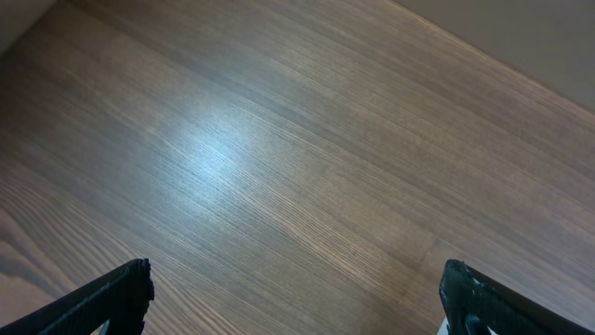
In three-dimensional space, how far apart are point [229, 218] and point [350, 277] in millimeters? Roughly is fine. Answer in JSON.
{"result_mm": 166}

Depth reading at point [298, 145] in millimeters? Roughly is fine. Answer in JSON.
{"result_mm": 406}

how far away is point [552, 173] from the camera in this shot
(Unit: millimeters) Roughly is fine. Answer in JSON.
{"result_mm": 408}

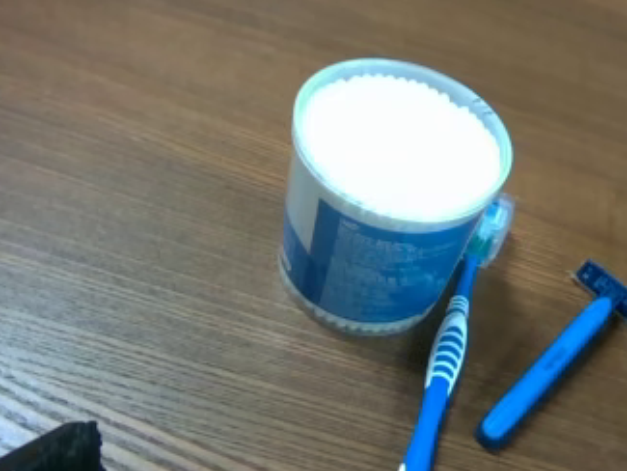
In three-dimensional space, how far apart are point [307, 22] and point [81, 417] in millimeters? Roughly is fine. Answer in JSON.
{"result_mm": 281}

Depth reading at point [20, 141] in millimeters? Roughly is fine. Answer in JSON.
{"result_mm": 310}

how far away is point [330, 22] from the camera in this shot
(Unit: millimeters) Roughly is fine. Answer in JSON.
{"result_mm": 415}

